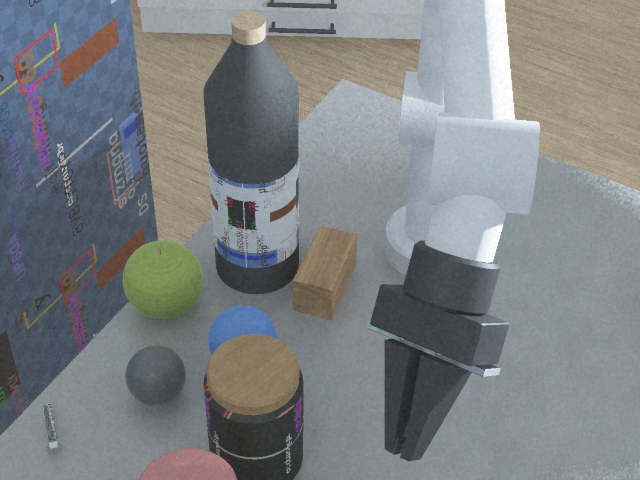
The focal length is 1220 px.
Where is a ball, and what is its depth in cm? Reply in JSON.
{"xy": [155, 375], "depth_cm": 112.2}
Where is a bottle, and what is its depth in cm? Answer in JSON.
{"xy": [253, 161], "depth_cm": 113.1}
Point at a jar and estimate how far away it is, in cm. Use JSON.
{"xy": [255, 407], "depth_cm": 99.9}
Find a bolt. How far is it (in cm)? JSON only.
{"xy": [51, 432], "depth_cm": 112.6}
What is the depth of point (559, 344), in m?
1.219
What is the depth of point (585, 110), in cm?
275.8
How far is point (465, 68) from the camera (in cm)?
93.2
